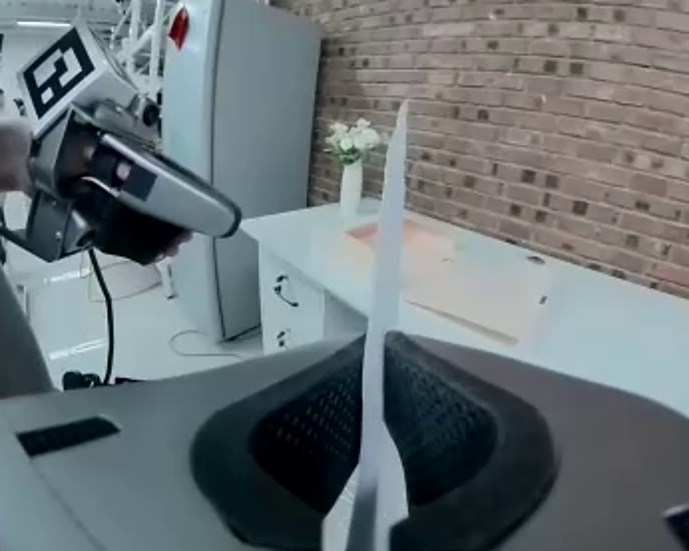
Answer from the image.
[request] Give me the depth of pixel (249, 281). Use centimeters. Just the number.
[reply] 142.7
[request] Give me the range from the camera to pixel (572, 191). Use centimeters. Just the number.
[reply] 72.9
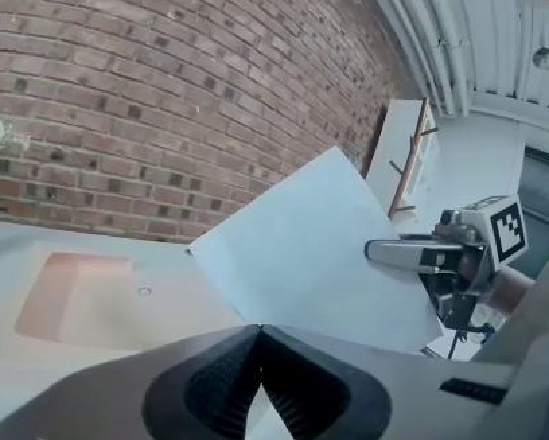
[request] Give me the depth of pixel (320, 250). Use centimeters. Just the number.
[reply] 22.7
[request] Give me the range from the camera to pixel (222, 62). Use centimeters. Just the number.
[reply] 60.9
